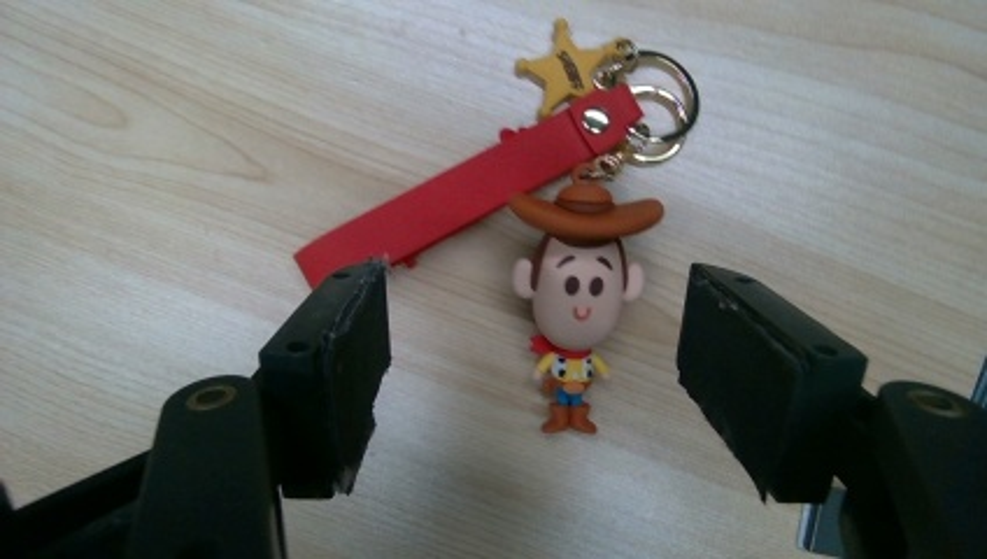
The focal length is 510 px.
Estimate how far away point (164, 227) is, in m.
0.16
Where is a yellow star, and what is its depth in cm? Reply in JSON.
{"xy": [564, 71], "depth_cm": 15.2}
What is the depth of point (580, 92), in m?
0.15
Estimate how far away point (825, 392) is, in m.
0.07
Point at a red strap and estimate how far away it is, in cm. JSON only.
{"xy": [536, 154], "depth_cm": 14.5}
